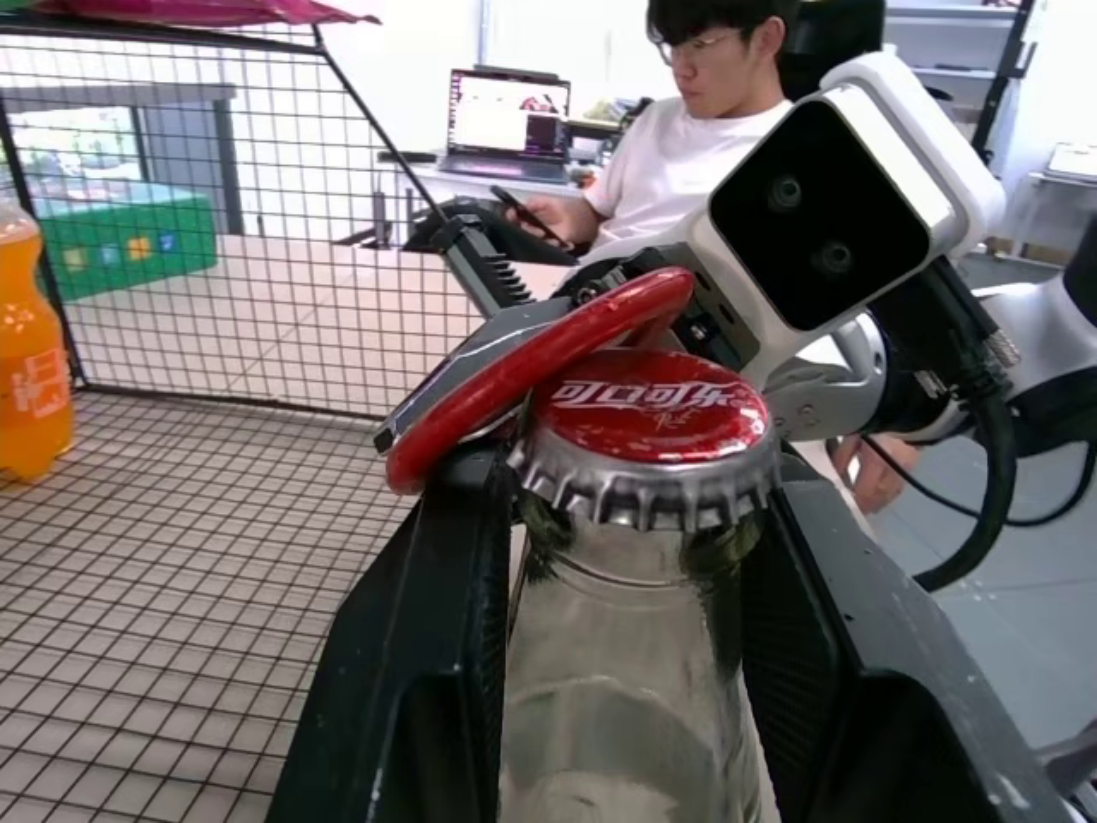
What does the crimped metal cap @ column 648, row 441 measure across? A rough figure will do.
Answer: 3 centimeters
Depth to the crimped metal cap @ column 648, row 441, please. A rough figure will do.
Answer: 7 centimeters
